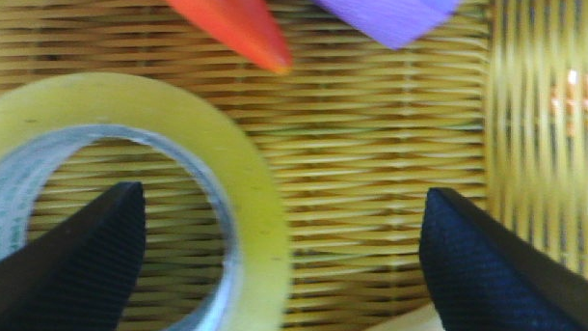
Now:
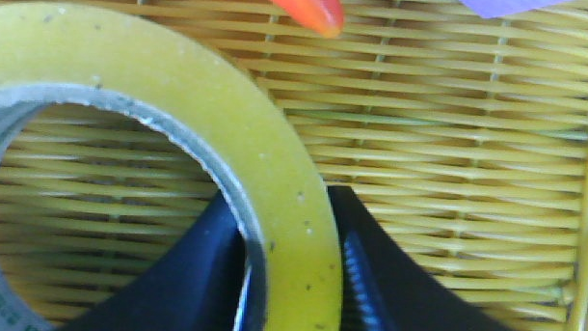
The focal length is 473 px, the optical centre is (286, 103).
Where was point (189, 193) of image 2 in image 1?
[188, 205]
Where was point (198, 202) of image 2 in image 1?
[197, 211]
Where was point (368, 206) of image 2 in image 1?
[328, 198]
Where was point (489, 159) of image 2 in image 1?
[411, 151]
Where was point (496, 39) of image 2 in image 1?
[404, 63]
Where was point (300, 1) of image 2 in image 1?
[258, 51]
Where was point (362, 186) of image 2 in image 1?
[321, 183]
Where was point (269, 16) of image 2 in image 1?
[237, 64]
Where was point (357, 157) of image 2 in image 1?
[314, 162]
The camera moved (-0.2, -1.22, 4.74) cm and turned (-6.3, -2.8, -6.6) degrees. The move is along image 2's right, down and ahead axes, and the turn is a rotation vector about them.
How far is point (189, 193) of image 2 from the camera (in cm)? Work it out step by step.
Same point in image 1: (188, 205)
Lens distortion: small
Corrected for the turn = (188, 205) rotated by (6.3, 2.8, 6.6) degrees = (205, 141)
Parallax in y = 141 - 193 = -52 px
Pixels from centre = 141 - 103 = 38 px
Depth = (focal length × move down - pixels from centre × move ahead) / parallax = (473 × (-1.22) - 38 × 4.74) / (-52) = (-577.06 - 180.12) / (-52) = -757.18 / (-52) = 14.6 cm
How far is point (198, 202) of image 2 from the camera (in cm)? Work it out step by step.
Same point in image 1: (197, 211)
Lens distortion: small
Corrected for the turn = (197, 211) rotated by (6.3, 2.8, 6.6) degrees = (214, 148)
Parallax in y = 148 - 202 = -54 px
Pixels from centre = 148 - 103 = 45 px
Depth = (focal length × move down - pixels from centre × move ahead) / parallax = (473 × (-1.22) - 45 × 4.74) / (-54) = (-577.06 - 213.3) / (-54) = -790.36 / (-54) = 14.6 cm
